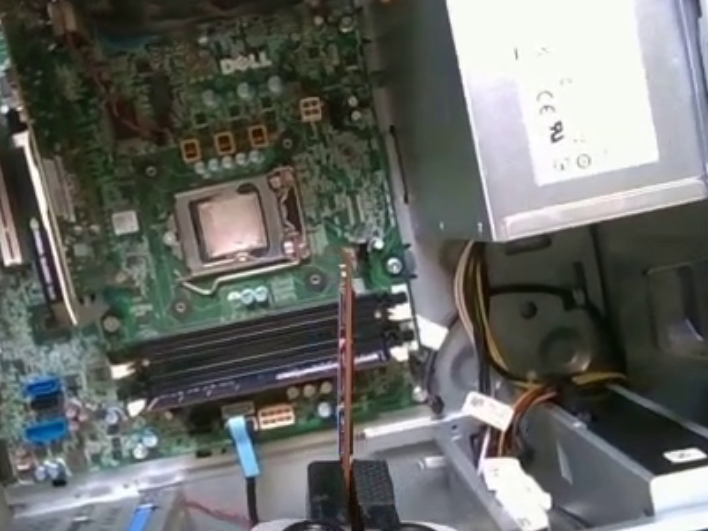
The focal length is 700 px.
Input: How far into the scene is the processor socket @ (x=233, y=221), counting from the camera? Answer in centimetres. No need to be exact. Digits only.
Output: 37
Input: How far into the scene is the spot at pixel (x=235, y=277), counting from the camera? Answer in centimetres. No need to be exact. Digits only.
Output: 37
Input: How far into the scene is the spot at pixel (x=481, y=16), counting from the camera? Answer in centimetres. No need to be exact. Digits only.
Output: 24
Input: How far into the scene is the spot at pixel (x=0, y=508), counting from the camera? Answer in centimetres. No need to be exact. Digits only.
Output: 37
